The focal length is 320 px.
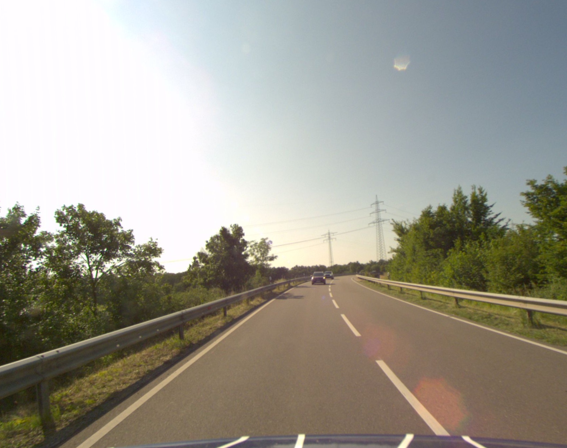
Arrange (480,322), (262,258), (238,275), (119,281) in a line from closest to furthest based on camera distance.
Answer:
(480,322) < (119,281) < (238,275) < (262,258)

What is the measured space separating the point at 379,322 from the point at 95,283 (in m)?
10.4

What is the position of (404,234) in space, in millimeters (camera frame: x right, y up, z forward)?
(12199, -1129, 31573)

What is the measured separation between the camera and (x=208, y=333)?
8.93 meters

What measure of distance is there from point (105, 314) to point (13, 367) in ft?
15.9

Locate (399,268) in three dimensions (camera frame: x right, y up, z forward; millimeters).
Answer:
(11541, -4398, 30685)

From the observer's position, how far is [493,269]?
13.1m

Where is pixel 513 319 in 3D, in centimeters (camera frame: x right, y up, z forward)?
(758, -313, 974)

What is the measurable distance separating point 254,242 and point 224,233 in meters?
14.5

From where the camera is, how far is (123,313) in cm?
1059

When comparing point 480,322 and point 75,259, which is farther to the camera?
point 75,259

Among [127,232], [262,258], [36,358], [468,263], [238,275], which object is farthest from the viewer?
[262,258]

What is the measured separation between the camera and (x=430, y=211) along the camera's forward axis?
22.6 m

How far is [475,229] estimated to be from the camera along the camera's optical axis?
64.7 feet

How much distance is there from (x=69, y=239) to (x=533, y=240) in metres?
17.8

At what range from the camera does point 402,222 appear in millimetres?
33491

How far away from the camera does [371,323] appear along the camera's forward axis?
9.50 meters

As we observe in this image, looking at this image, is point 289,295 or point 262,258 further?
point 262,258

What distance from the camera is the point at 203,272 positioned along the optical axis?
886 inches

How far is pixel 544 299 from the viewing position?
32.6ft

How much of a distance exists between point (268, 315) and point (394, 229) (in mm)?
24450

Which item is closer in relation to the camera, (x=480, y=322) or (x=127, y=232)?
(x=480, y=322)

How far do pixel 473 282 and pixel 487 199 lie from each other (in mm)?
8209
